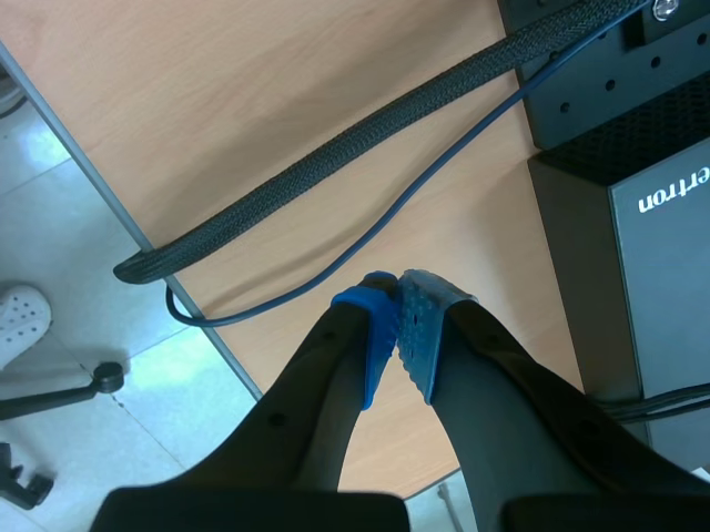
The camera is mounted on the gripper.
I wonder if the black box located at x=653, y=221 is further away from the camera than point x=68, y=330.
No.
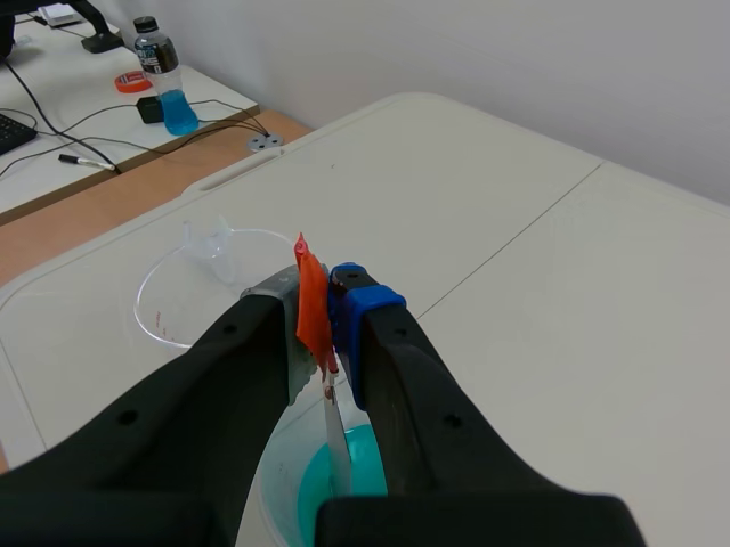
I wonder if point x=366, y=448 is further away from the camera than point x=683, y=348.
No.
